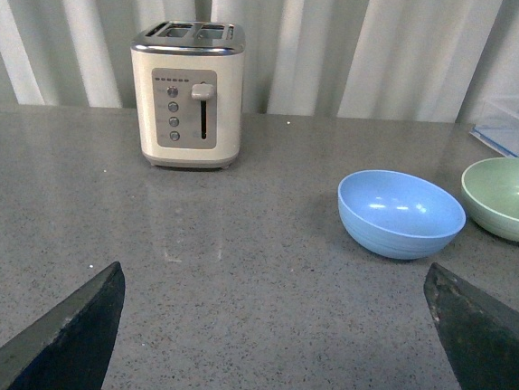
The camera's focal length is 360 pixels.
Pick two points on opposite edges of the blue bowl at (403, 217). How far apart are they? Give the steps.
Physical size ≈ 12.7 cm
Edge pixels: (338, 195), (455, 235)
Size in pixels = √((455 - 338)² + (235 - 195)²) = 124 px
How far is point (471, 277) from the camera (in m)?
0.374
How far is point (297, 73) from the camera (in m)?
0.727
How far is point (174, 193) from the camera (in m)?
0.497
